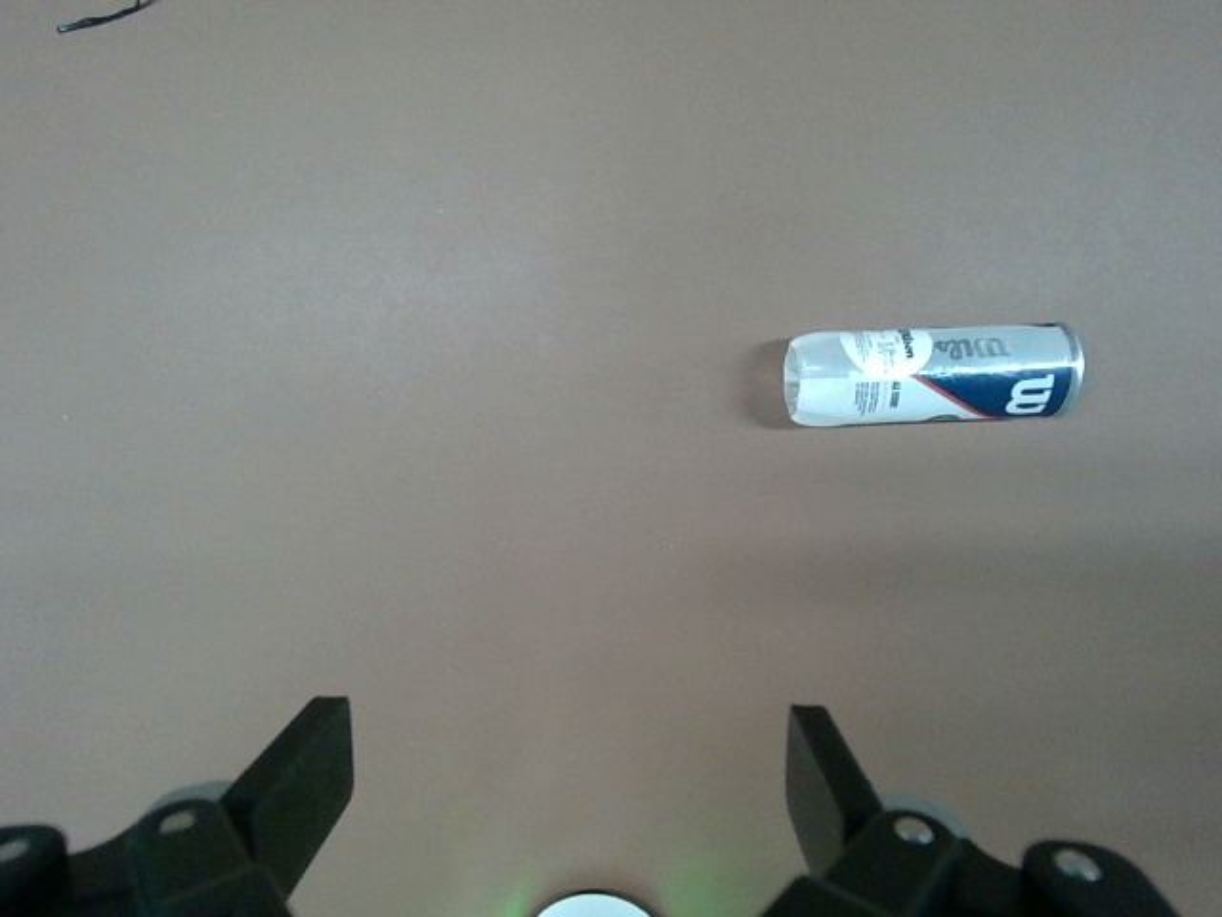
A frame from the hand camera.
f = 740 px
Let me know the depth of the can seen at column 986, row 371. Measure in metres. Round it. The camera sees the can seen at column 986, row 371 at a depth of 0.56 metres.
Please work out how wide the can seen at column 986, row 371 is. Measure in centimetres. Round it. The span of the can seen at column 986, row 371 from edge to edge is 7 centimetres.
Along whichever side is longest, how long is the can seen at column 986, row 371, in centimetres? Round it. The span of the can seen at column 986, row 371 along its longest direction is 22 centimetres.
